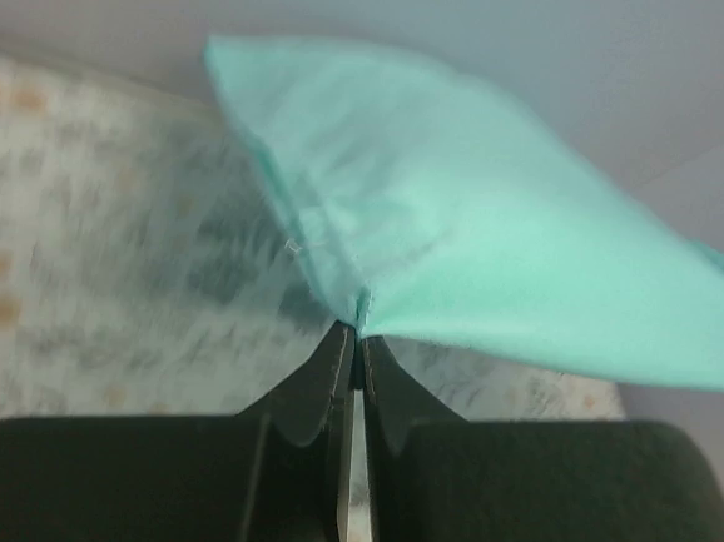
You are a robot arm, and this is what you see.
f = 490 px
foreground pick, point [306, 488] vs point [154, 262] - Point [306, 488]
point [238, 401] to point [53, 200] straight line - 8.9 inches
Euclidean distance point [306, 488] to point [154, 262] - 16.3 inches
